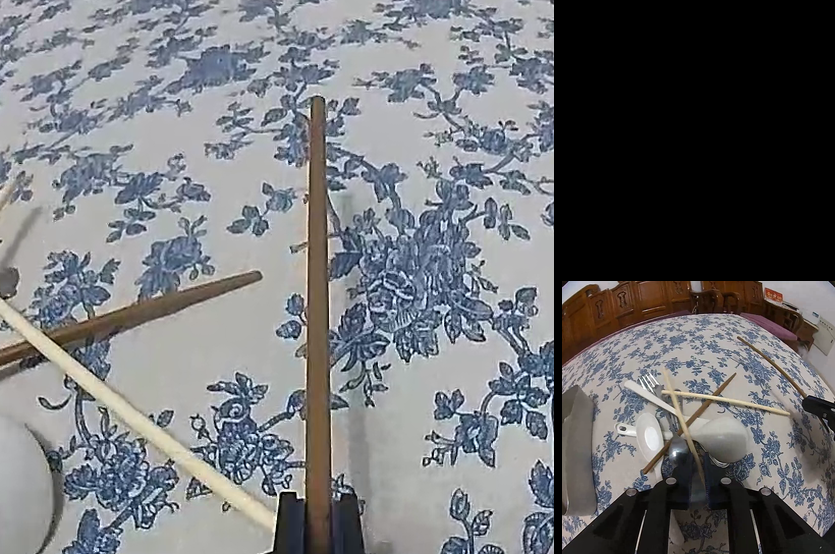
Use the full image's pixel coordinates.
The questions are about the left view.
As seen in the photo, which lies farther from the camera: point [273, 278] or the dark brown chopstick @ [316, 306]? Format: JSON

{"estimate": "point [273, 278]"}

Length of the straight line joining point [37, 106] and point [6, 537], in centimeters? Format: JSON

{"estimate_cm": 28.3}

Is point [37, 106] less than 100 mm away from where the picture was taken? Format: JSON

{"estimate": false}

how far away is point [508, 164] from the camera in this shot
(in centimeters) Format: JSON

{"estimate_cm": 28.2}

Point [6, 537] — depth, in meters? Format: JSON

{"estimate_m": 0.161}

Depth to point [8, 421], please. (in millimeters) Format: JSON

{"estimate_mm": 188}

